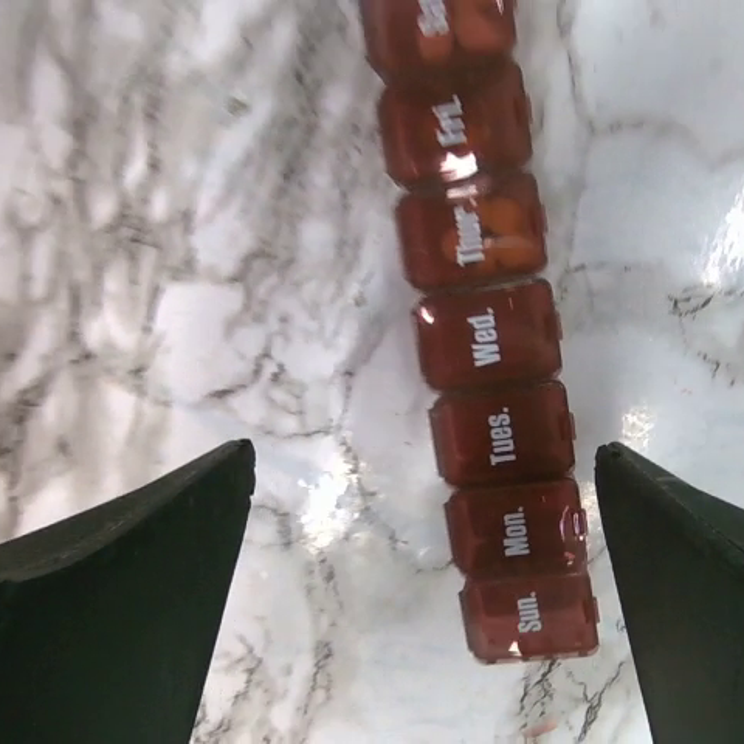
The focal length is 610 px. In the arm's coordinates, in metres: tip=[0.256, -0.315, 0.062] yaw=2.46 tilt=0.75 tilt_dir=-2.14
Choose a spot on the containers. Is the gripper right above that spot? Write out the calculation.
Containers: at (493, 386)
Where the gripper would land: (435, 433)
Gap right in the image ≈ 0.017 m
Gap up in the image ≈ 0.014 m
Image right, in the arm's axes = (cos(yaw), sin(yaw)) = (cos(2.46), sin(2.46)) = (-0.777, 0.630)
Image up, in the arm's axes = (-sin(yaw), cos(yaw)) = (-0.630, -0.777)
Move = gap right × image right + gap up × image up = 0.017 × (-0.777, 0.630) + 0.014 × (-0.630, -0.777) = (-0.022, 0.000) m
Target = tip + move = (0.256, -0.315) + (-0.022, 0.000) = (0.234, -0.315) m
Length of the move = √((-0.022)² + 0.000²) = 0.022 m
Lined up (within 0.02 m)? 0.022 ≥ 0.02, so no
